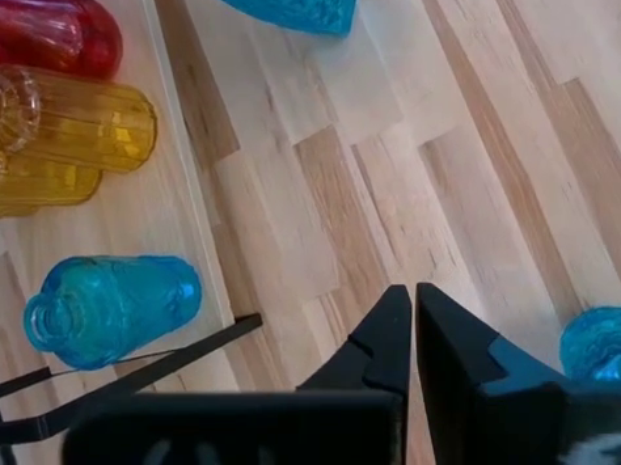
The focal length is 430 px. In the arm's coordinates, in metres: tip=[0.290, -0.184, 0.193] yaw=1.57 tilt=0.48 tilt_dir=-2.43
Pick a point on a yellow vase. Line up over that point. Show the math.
Yellow vase: pixel (49, 115)
Spot straight below the gripper: (478, 255)
Error right in the image ≈ -0.240 m
Error up in the image ≈ 0.087 m
Image right, in the arm's axes = (cos(yaw), sin(yaw)) = (cos(1.57), sin(1.57)) = (0.001, 1.000)
Image up, in the arm's axes = (-sin(yaw), cos(yaw)) = (-1.000, 0.001)
Move = error right × image right + error up × image up = -0.240 × (0.001, 1.000) + 0.087 × (-1.000, 0.001) = (-0.087, -0.240) m
New position = tip + move = (0.290, -0.184) + (-0.087, -0.240) = (0.203, -0.424) m
Length of the move = √((-0.087)² + (-0.240)²) = 0.255 m
Lined up before the move (within 0.02 m)? 0.255 ≥ 0.02, so no
